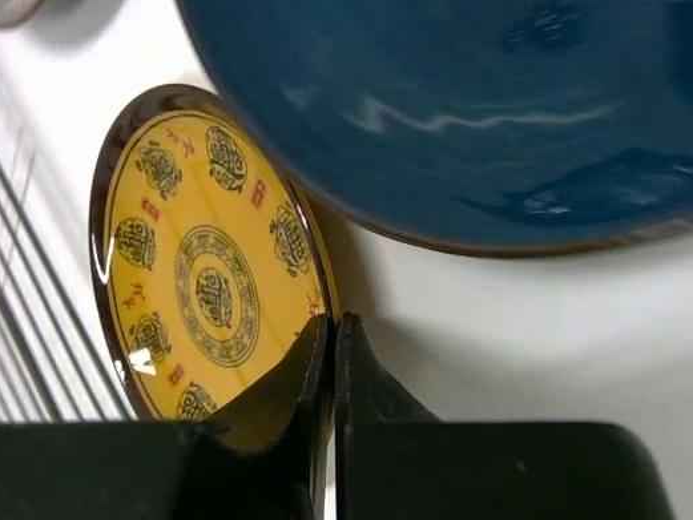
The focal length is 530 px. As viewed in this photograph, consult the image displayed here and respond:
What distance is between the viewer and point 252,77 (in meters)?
0.135

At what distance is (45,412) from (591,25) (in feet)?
1.441

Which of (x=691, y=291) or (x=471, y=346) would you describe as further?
(x=471, y=346)

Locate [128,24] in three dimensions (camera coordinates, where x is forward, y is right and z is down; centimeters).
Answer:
(21.4, -8.9, -9.6)

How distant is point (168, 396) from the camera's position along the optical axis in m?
0.221

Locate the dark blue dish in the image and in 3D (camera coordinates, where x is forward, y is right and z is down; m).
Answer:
(487, 81), at (0.113, 0.030, -0.038)

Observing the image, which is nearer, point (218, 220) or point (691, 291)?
point (691, 291)

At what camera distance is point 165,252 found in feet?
0.690

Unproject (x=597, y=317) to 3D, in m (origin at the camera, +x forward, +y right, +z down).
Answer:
(0.120, 0.058, 0.013)

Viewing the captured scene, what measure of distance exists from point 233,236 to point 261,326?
0.106 ft

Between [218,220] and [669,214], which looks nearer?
[669,214]

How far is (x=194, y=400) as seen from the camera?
0.694 ft

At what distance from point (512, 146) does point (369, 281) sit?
66mm

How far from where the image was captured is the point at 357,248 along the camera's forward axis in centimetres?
16.2

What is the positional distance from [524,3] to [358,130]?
4.5cm

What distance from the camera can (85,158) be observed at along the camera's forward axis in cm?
26.5

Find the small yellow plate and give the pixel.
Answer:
(201, 287)

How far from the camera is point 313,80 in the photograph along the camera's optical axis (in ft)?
0.431

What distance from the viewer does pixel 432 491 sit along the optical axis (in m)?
0.031
